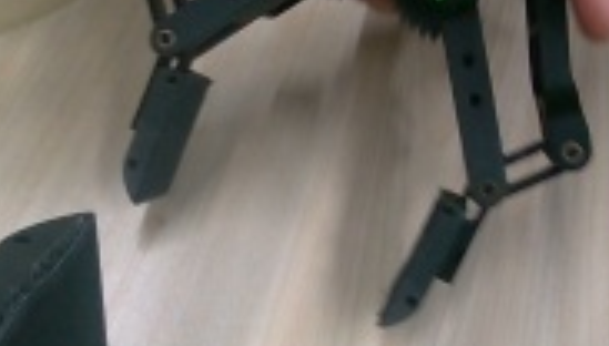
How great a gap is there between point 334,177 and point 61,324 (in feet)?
0.552

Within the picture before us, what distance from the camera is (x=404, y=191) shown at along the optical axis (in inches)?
9.55

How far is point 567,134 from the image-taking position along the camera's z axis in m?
0.191

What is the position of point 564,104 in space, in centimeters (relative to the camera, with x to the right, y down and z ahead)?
(6.8, -1.8, 19.1)

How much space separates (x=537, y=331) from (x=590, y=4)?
0.322 ft

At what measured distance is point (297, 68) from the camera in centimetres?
26.5

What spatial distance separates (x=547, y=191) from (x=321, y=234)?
8.3cm

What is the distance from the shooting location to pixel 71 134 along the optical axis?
0.777ft

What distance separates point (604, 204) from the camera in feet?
0.824

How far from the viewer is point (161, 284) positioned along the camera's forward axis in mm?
212

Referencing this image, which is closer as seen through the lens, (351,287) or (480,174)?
(480,174)

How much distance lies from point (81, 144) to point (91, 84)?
2.5 centimetres

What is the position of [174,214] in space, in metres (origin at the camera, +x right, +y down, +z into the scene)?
(-0.041, 0.013, 0.226)

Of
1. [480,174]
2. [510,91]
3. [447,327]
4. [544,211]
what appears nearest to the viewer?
[480,174]

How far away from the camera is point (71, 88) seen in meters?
0.247

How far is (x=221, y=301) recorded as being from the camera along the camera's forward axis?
21.2cm

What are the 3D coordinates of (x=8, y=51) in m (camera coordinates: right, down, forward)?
(-0.103, -0.042, 0.252)

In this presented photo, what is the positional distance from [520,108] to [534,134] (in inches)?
0.49

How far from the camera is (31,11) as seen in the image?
0.257 m

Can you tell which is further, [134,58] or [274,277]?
[134,58]

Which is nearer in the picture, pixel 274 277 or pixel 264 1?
pixel 264 1

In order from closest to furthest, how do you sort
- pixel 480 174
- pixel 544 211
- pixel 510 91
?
pixel 480 174 → pixel 544 211 → pixel 510 91

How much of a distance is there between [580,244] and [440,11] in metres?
0.101
